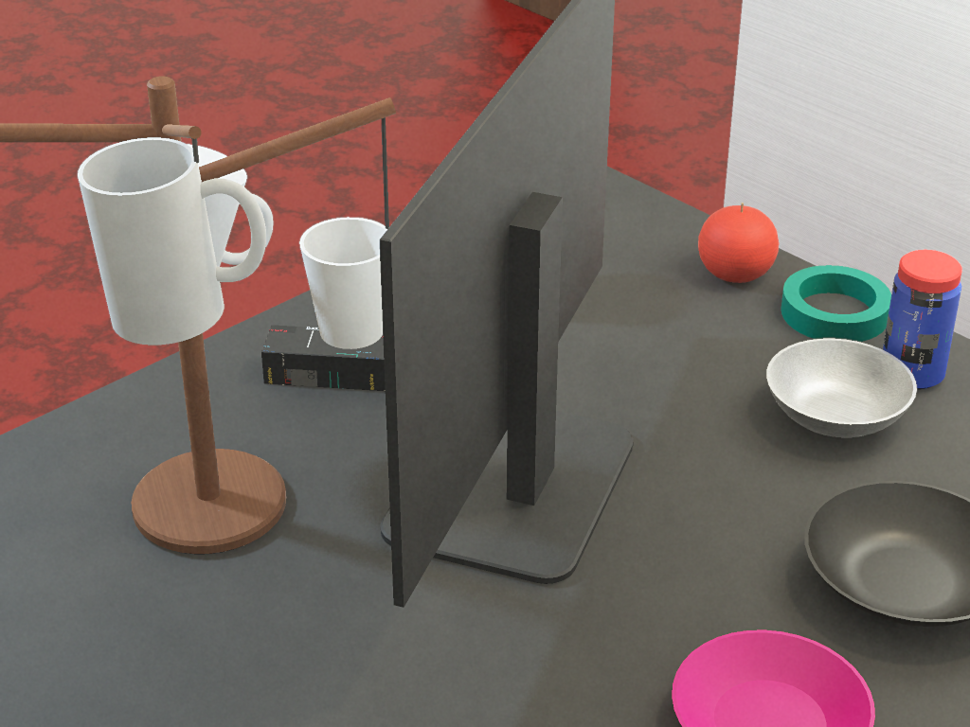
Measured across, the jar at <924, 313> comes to 6 centimeters.
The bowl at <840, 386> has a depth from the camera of 161 centimeters.
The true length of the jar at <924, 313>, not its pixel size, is 12 centimeters.
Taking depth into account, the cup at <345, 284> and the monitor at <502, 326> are 13 centimeters apart.
